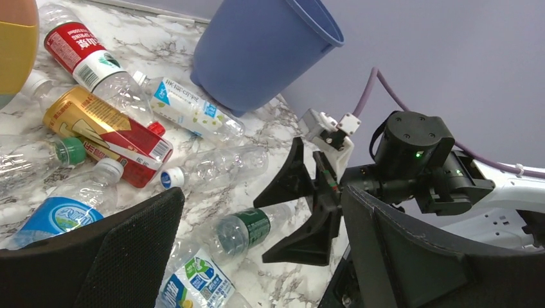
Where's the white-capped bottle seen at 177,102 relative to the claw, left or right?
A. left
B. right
A
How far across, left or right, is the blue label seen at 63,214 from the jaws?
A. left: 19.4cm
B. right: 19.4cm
A
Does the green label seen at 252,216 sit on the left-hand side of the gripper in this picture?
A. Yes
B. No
A
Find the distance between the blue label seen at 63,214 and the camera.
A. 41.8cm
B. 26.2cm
B
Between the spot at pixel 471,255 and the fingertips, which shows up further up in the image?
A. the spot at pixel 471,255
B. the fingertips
B
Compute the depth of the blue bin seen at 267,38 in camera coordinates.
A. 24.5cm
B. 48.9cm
B
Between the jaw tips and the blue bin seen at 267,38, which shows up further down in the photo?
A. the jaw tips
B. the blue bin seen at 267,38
A
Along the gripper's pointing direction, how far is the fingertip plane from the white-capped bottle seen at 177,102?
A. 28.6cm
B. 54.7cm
A
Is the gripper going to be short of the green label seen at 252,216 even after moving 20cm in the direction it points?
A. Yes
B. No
B
